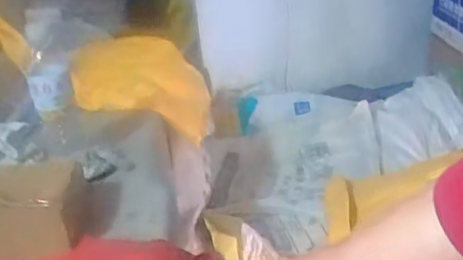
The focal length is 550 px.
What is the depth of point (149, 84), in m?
1.14
